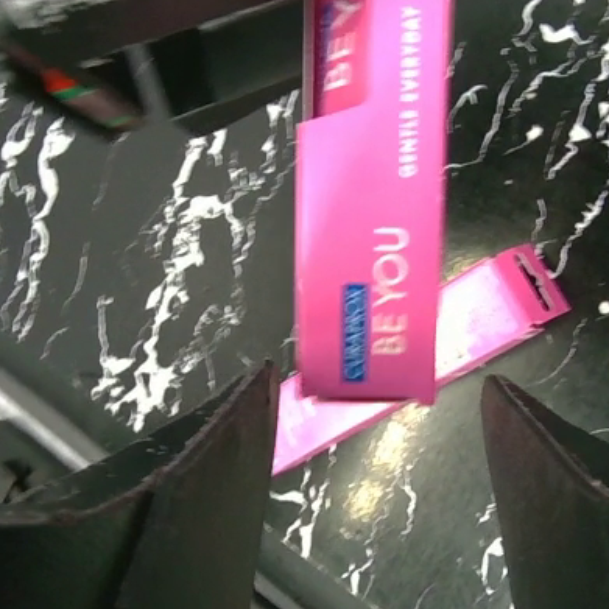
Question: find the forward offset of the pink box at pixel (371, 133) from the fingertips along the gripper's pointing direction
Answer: Around 1.2 in forward.

